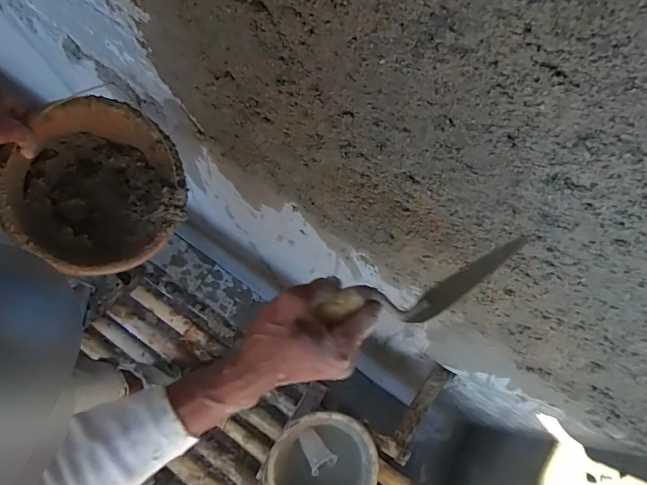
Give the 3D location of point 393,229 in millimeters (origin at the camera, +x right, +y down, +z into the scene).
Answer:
(108, -21, 696)

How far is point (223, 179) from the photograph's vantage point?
3.733 feet

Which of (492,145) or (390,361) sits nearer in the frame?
(492,145)

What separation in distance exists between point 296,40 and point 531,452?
1626 millimetres

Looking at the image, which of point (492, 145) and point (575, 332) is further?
point (575, 332)

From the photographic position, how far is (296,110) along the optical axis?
581 mm

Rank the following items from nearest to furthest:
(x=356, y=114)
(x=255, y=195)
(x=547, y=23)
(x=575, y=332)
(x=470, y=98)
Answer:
(x=547, y=23)
(x=470, y=98)
(x=356, y=114)
(x=575, y=332)
(x=255, y=195)

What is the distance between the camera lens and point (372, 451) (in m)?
1.07

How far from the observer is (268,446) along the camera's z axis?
1251mm

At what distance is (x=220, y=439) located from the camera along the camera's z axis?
124.8 centimetres

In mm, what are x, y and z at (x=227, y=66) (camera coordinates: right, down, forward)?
(-135, -246, 612)

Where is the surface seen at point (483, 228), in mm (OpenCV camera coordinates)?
(189, -17, 529)

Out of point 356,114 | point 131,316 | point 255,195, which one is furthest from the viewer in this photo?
point 131,316

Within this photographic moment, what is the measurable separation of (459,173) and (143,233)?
1.655 ft

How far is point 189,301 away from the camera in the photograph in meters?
1.40

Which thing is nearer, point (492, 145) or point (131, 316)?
point (492, 145)

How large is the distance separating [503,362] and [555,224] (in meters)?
0.55

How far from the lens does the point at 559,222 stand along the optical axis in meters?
0.43

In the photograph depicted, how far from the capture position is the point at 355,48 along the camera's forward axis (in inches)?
16.19

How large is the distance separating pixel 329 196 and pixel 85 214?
0.41 metres

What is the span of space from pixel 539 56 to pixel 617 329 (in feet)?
1.25

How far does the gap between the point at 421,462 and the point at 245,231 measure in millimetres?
1106

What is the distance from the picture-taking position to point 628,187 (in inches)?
14.21
